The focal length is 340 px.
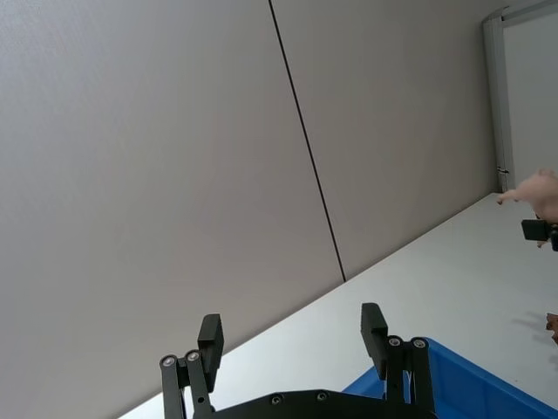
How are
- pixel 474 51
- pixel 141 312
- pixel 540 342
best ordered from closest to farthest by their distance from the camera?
1. pixel 540 342
2. pixel 141 312
3. pixel 474 51

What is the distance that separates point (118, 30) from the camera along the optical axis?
398mm

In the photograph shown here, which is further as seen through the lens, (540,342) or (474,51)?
(474,51)

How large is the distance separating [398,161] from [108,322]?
0.526m

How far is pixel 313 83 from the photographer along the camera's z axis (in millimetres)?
523

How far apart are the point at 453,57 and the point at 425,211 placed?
295 millimetres

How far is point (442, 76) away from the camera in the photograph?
0.634m

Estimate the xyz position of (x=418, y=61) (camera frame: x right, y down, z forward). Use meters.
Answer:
(0.243, -0.253, 0.604)

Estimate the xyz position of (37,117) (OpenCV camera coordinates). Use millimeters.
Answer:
(-268, -96, 375)

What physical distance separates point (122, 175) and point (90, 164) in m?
0.037

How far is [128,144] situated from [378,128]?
1.306 feet

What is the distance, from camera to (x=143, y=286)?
0.454 meters

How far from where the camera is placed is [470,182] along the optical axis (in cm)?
71.8

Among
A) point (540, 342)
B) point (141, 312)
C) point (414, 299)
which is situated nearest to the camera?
point (540, 342)

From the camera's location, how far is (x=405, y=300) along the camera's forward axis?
0.513 m

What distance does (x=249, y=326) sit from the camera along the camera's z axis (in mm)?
535

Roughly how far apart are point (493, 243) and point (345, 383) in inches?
14.21

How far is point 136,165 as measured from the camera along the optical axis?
0.429m

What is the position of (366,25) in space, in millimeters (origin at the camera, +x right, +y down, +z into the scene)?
(138, -286, 545)

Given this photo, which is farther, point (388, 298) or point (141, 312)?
point (388, 298)

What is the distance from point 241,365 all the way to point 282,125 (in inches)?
13.78

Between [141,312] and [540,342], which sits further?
[141,312]

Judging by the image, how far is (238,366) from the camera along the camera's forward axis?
0.481 meters
